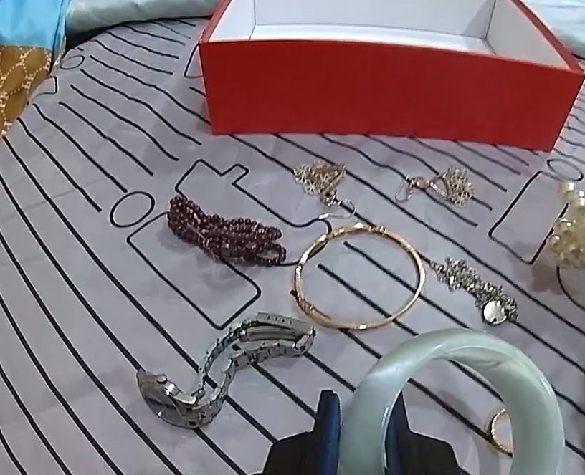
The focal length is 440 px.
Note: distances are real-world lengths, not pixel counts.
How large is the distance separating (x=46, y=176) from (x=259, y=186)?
0.146 m

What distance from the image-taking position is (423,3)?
354 mm

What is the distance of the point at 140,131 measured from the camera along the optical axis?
27.9 cm

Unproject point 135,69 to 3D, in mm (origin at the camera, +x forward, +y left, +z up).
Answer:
(340, 136, 143)

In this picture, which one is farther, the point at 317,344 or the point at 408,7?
the point at 408,7

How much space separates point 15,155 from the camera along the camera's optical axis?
0.276 m

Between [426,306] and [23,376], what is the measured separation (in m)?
0.194

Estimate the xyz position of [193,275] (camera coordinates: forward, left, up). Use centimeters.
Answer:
(20.6, 4.7, -1.7)

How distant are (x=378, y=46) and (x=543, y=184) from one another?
0.129 metres

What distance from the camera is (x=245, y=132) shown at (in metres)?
0.271

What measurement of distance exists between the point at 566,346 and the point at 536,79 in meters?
0.154

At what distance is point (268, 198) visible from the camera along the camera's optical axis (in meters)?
0.236

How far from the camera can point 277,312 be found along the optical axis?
0.633 ft

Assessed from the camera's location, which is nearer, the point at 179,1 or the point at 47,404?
the point at 47,404

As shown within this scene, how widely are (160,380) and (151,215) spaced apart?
0.344 ft

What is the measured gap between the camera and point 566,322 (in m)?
0.181

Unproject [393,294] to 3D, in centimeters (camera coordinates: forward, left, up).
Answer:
(19.6, -4.6, -2.6)

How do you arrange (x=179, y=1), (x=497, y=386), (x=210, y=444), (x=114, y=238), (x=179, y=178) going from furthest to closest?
(x=179, y=1), (x=179, y=178), (x=114, y=238), (x=210, y=444), (x=497, y=386)

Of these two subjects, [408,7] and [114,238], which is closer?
[114,238]

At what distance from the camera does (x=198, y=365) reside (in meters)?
0.178

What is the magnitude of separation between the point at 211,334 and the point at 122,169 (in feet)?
0.425

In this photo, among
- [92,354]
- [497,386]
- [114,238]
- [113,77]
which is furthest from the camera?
[113,77]

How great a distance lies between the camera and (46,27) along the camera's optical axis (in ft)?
1.238
